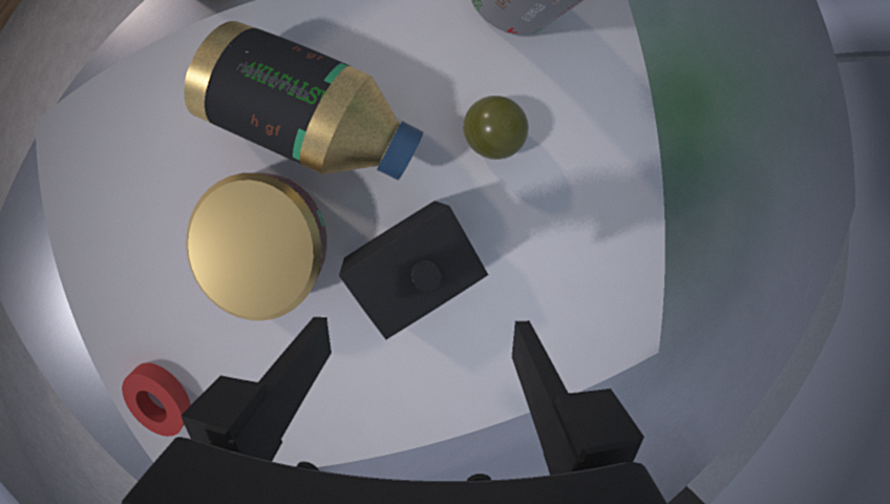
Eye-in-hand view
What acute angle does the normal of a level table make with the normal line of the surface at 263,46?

33°

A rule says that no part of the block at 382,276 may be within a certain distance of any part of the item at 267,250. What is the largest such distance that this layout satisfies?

0.5 inches

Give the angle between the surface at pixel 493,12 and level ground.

90°

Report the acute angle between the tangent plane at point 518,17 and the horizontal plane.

90°

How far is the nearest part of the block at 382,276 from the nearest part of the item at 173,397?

7.0 inches

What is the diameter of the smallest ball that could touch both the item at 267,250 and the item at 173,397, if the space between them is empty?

4.1 inches

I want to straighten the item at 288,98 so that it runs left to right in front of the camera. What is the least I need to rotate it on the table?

27°

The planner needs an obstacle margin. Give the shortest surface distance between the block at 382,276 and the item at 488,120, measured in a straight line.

1.5 inches

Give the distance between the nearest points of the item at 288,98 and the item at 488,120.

1.1 inches

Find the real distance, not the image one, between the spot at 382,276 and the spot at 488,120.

4.0 inches

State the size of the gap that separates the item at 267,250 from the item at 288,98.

0.5 inches

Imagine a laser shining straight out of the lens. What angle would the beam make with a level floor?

72°

